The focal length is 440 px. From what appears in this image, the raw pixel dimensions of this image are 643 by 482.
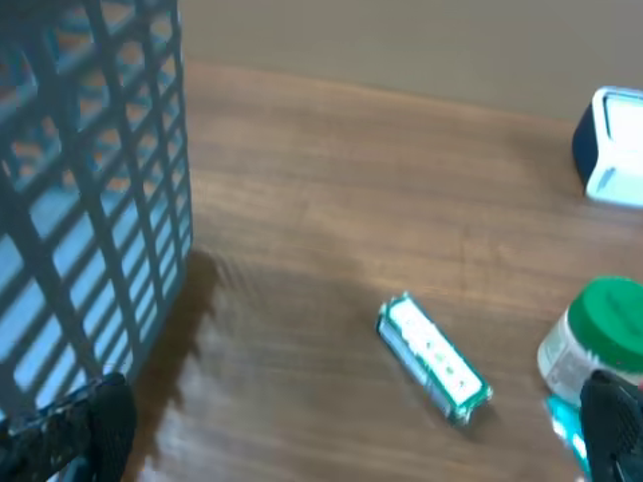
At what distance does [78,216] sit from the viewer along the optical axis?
7.23 inches

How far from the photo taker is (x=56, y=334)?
0.185 m

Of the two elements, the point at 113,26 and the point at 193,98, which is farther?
the point at 193,98

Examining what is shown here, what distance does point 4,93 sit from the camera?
134 millimetres

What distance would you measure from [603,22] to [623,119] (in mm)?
149

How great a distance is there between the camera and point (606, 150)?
0.456 m

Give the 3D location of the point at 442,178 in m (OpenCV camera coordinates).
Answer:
(0.144, -0.074, 0.503)

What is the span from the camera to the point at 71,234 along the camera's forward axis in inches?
7.12

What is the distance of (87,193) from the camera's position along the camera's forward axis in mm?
187

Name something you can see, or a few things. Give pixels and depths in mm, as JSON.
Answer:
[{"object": "gum pack", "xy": [433, 360], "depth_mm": 306}, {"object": "white barcode scanner", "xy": [624, 147], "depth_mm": 456}, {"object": "grey basket", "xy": [51, 174], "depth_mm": 162}, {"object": "green-lidded bottle", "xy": [614, 332], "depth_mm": 258}]

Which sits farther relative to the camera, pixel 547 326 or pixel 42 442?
pixel 547 326

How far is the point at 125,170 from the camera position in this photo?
21.6 cm

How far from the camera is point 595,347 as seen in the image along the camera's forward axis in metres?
0.265

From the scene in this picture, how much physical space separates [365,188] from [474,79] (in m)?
0.279

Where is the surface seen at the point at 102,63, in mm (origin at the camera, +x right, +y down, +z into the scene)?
(-87, -71, 180)

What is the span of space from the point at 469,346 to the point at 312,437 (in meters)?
0.145

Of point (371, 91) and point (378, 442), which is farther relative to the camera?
point (371, 91)

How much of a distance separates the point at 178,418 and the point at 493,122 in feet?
1.770
